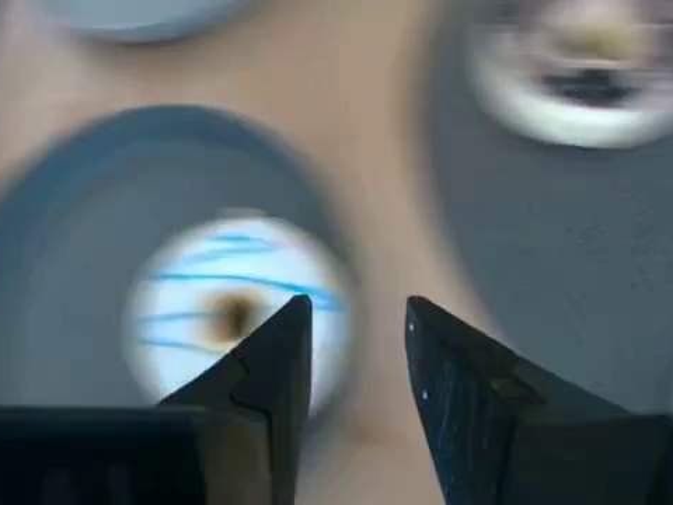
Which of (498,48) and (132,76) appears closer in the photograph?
(498,48)

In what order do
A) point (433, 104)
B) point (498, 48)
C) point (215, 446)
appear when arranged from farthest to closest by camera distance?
1. point (433, 104)
2. point (498, 48)
3. point (215, 446)

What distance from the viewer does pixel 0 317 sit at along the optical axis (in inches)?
8.20

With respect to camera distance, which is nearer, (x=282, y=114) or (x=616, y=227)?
(x=616, y=227)

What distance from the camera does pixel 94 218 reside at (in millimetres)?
216

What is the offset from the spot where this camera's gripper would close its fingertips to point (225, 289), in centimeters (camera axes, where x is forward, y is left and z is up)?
(6.7, 4.9, 0.4)

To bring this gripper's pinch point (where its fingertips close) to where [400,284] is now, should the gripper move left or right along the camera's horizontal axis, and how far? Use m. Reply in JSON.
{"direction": "right", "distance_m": 0.021}

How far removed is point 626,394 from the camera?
0.562 ft

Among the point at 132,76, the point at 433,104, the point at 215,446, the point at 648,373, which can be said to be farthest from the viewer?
the point at 132,76

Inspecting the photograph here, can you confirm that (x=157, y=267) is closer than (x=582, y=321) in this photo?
No

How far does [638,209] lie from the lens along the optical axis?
0.621 feet

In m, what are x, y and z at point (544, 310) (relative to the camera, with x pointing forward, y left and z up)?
(0.183, -0.081, -0.023)

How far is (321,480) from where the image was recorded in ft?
0.58

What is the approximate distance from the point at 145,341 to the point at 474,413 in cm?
16.2

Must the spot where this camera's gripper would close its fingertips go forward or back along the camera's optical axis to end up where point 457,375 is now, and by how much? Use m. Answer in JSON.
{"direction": "back", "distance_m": 0.032}

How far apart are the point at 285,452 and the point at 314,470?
0.11 meters

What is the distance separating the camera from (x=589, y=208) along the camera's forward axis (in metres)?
0.19

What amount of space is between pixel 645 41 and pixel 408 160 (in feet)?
0.35

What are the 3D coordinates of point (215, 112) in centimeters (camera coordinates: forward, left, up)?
(21.1, 5.7, 6.5)

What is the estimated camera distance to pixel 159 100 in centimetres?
23.4

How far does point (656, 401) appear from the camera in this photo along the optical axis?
17.0 cm

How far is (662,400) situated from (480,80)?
0.15 m

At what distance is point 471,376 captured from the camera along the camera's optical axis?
0.07 m

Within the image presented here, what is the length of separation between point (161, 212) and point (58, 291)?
6.2cm

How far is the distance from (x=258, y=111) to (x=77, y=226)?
10.5 centimetres

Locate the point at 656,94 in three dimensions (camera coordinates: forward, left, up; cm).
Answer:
(19.5, -13.3, 6.6)

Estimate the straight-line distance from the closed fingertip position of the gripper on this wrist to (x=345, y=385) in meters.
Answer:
0.08
